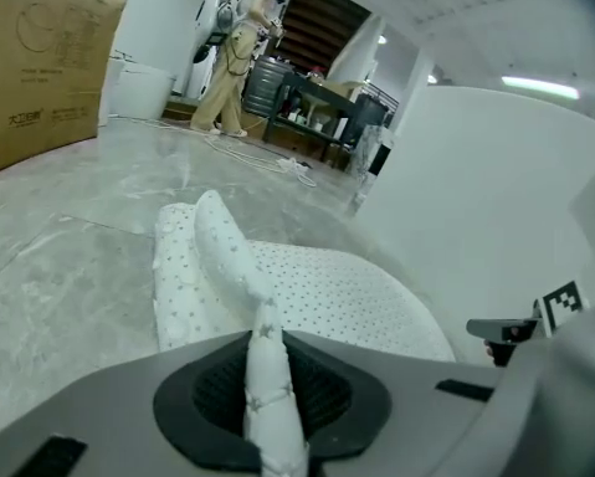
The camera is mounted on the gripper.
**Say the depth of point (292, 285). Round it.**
Looks like 23 cm.

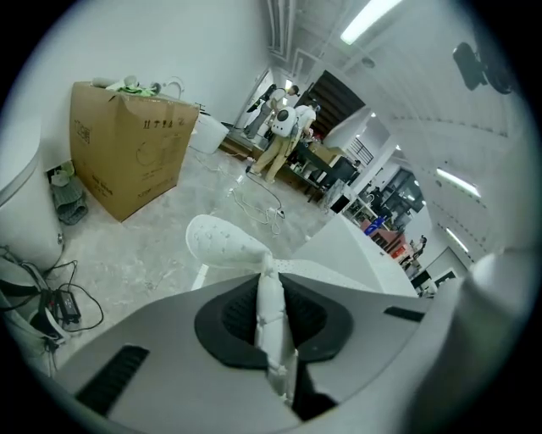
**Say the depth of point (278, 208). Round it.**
Looks like 167 cm.

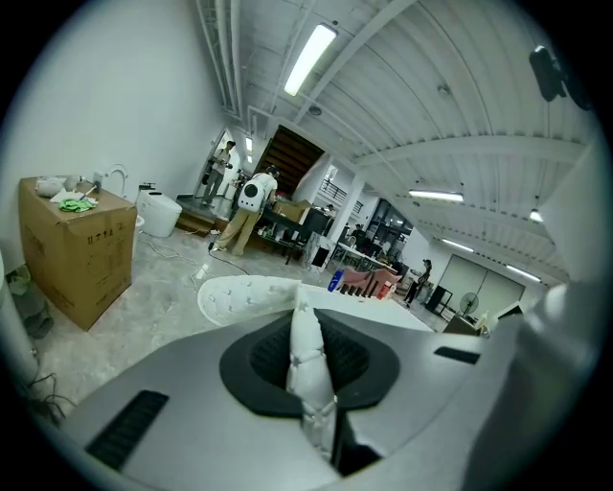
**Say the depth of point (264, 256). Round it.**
Looks like 274 cm.

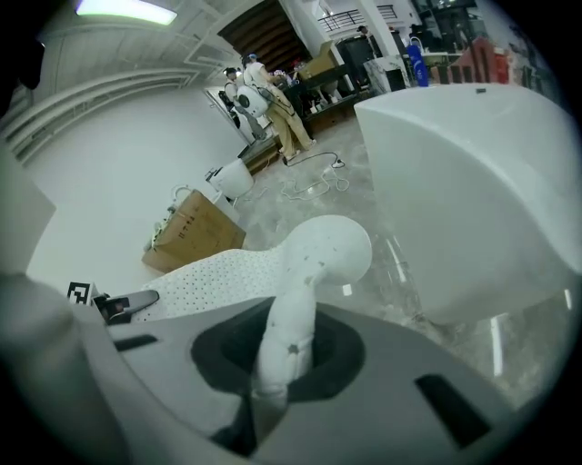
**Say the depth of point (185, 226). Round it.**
Looks like 83 cm.

